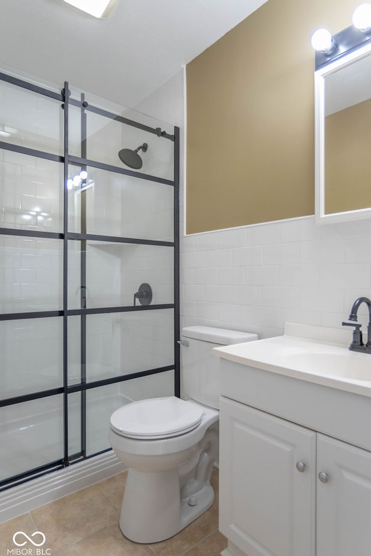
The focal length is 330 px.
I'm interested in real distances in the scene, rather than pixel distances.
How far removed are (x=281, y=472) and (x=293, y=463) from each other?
0.20 ft

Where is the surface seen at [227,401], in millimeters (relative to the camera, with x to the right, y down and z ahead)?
(163, 478, 1284)

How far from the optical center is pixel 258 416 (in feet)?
3.80

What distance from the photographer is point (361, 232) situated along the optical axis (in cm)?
137

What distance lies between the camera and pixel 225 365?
4.22 ft

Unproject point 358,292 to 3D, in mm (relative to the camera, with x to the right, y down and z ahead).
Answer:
(725, 59, 1386)

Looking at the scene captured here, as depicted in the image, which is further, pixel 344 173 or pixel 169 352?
pixel 169 352

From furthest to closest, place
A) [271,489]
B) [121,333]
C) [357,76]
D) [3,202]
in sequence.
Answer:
[121,333] → [3,202] → [357,76] → [271,489]

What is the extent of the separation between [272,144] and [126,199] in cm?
92

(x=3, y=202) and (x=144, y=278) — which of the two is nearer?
(x=3, y=202)

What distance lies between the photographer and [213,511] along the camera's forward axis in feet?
5.26

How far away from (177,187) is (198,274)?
640mm

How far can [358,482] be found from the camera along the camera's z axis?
899 mm

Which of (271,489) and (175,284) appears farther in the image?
(175,284)

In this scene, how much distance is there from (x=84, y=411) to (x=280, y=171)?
5.57 ft

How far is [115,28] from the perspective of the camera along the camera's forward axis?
6.33 ft

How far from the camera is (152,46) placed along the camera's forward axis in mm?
2084

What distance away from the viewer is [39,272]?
175cm

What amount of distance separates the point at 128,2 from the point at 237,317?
1794mm

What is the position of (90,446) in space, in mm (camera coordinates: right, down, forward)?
(-548, 967, 1908)

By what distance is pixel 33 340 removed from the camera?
1.76 m

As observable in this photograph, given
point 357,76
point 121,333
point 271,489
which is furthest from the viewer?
point 121,333

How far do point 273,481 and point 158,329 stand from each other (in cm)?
128
